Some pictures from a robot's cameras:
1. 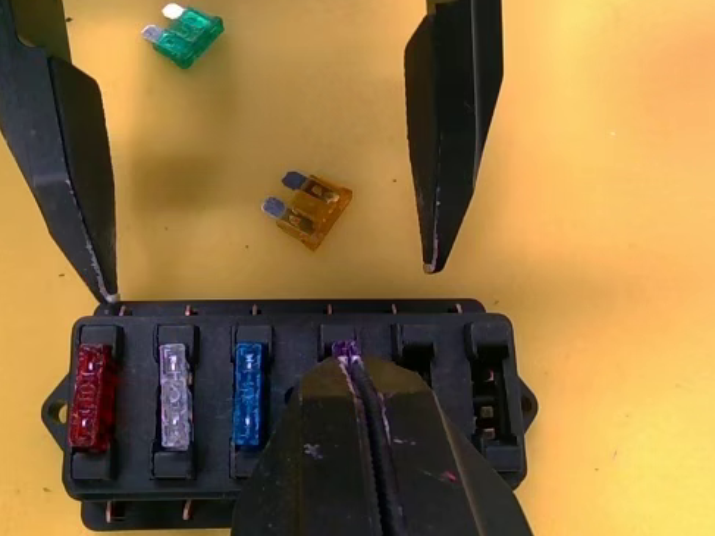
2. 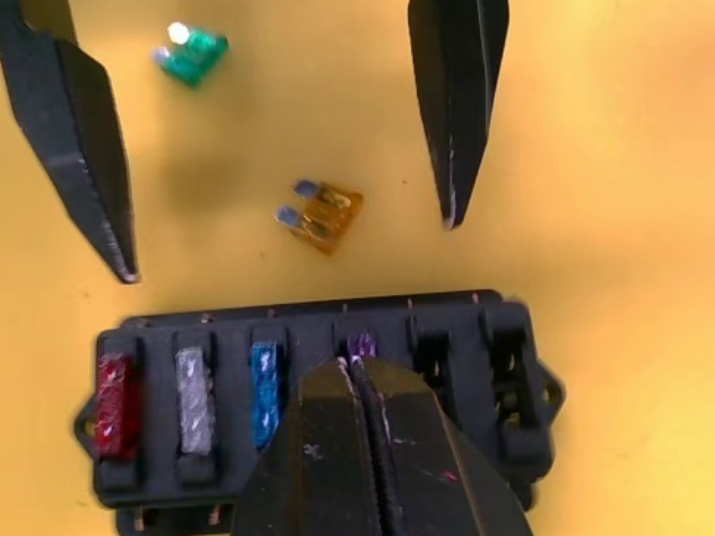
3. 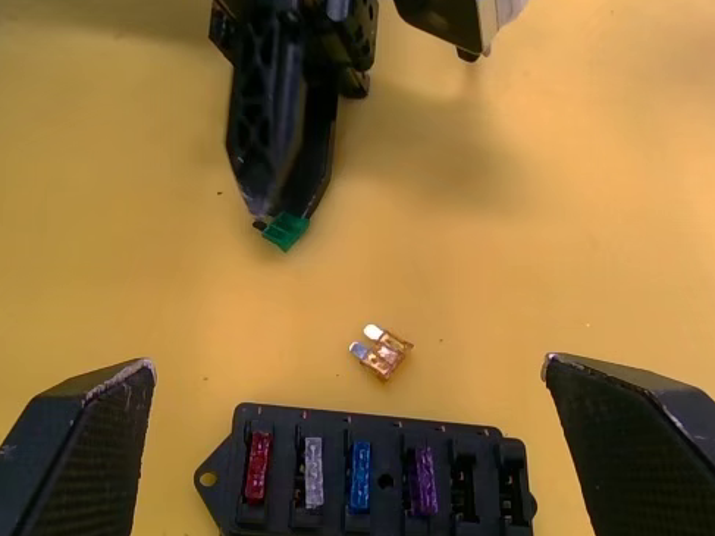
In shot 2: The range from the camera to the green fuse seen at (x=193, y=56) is 0.161 m.
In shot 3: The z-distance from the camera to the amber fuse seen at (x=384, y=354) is 0.210 m.
